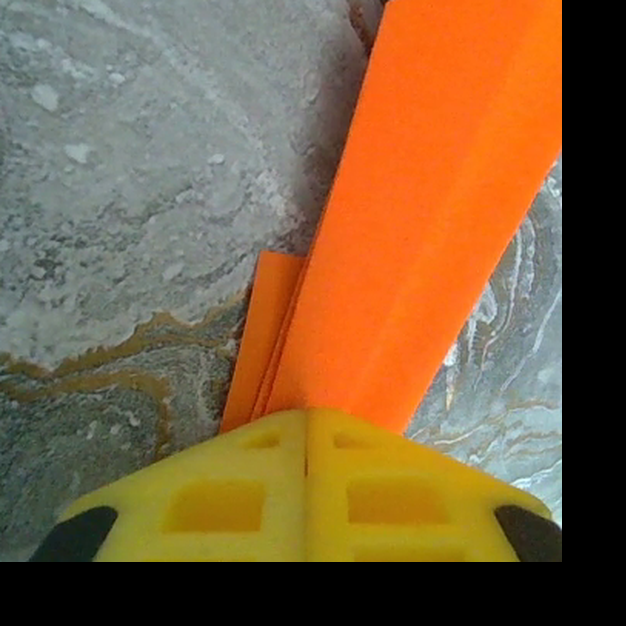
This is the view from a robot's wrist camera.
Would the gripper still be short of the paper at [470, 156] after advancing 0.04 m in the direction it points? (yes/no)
no
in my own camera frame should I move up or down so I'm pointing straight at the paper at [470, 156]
up
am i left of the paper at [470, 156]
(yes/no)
yes
